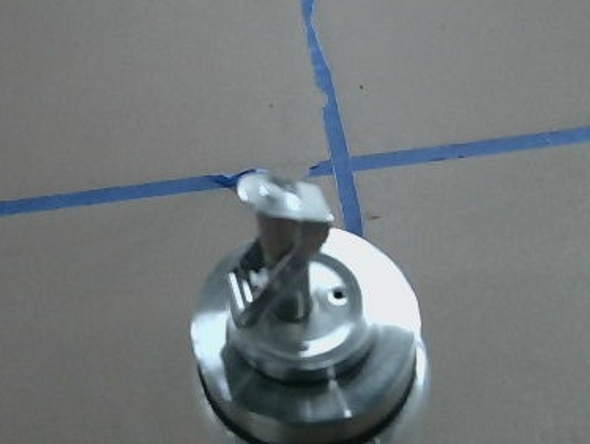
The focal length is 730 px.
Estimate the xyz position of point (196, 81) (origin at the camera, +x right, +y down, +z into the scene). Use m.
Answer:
(-0.061, -0.086, 0.449)

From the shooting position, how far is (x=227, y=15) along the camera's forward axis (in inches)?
19.13

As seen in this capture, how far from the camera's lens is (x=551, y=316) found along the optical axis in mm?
345

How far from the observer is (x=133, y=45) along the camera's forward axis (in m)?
0.47

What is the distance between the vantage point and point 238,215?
15.24 inches

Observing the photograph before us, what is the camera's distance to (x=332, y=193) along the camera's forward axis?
394 millimetres

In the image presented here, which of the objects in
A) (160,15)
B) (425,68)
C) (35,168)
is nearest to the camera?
(35,168)

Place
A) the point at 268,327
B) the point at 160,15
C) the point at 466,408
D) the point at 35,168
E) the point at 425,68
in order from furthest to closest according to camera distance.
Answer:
the point at 160,15 > the point at 425,68 > the point at 35,168 > the point at 466,408 > the point at 268,327

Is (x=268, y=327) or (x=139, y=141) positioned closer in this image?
(x=268, y=327)

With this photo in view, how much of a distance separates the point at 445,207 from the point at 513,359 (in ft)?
0.29

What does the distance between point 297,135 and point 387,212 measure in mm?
74

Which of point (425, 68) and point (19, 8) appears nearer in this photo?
point (425, 68)

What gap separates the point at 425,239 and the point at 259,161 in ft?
0.34

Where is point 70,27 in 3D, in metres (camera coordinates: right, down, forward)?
(-0.149, -0.129, 0.484)

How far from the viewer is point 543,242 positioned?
0.37 metres

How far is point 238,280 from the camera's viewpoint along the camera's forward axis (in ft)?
0.50

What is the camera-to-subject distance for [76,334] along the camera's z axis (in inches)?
13.67

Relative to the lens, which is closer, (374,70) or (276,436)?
(276,436)

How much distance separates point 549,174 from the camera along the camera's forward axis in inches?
15.62

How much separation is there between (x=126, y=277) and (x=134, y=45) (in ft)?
0.58

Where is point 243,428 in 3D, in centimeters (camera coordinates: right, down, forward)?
(-1.1, 4.6, 15.9)

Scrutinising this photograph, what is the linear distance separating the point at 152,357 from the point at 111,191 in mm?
107

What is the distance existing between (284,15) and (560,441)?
12.21 inches
